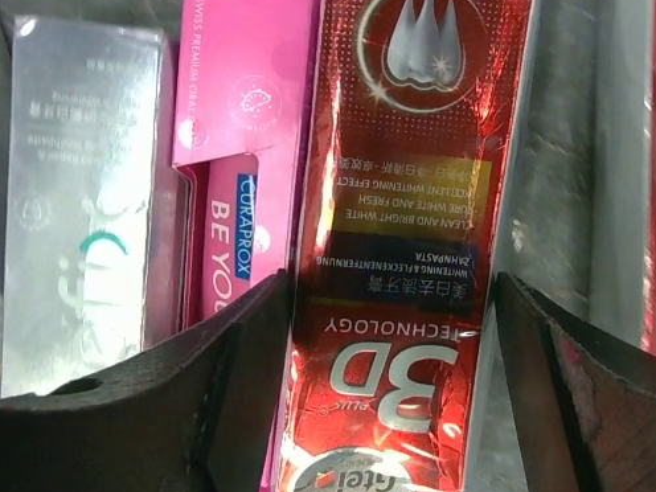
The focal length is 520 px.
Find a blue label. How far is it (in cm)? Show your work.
Pixel: (246, 181)
Endpoints: (243, 279), (246, 173)
Apparent size = √((246 - 243)² + (279 - 173)²) = 106 px
Actual size ≈ 3.1 cm
Depth = focal length × actual size / apparent size = 520 × 3.1 / 106 = 15.2 cm
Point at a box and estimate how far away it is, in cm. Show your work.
Pixel: (97, 204)
Endpoints: (8, 205), (183, 211)
Apparent size = √((183 - 8)² + (211 - 205)²) = 175 px
Actual size ≈ 4.9 cm
Depth = focal length × actual size / apparent size = 520 × 4.9 / 175 = 14.6 cm
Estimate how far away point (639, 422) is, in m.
0.064
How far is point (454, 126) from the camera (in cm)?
13.6
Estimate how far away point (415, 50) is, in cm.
13.3
